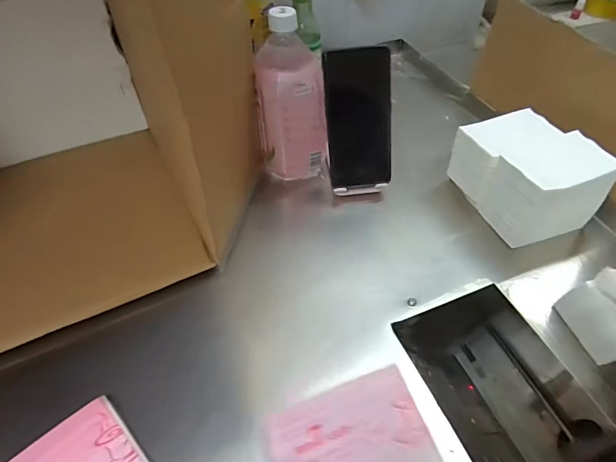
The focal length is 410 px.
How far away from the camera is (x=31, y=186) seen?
540 millimetres

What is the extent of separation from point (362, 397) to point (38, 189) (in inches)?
19.23

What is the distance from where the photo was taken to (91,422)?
1.095ft

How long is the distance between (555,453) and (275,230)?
0.402 m

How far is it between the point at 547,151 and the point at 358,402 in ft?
1.060

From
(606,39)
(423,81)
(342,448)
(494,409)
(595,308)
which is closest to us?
(342,448)

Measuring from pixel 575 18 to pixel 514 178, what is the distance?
2.676ft

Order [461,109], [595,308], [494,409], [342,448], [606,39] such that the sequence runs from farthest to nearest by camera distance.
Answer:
[606,39] > [461,109] > [494,409] > [595,308] > [342,448]

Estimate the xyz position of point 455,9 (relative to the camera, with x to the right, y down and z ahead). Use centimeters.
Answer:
(28.6, -42.9, 76.0)

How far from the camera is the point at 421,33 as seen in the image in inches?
29.70

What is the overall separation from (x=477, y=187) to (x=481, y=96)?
0.665ft

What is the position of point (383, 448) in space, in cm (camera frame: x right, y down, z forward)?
(5.8, 16.5, 31.2)

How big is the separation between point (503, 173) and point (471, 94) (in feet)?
0.845

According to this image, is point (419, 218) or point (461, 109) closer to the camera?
point (419, 218)

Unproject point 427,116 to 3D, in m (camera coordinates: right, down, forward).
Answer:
(0.191, -0.183, 0.634)

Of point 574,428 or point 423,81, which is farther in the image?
point 423,81

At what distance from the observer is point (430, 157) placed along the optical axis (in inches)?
21.90

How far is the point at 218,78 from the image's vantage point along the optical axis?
0.447 m

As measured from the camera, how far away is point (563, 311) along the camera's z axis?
1.287ft

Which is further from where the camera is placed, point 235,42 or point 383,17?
point 383,17

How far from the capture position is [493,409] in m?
0.501

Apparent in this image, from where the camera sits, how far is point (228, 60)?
0.447m

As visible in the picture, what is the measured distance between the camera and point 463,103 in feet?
2.104
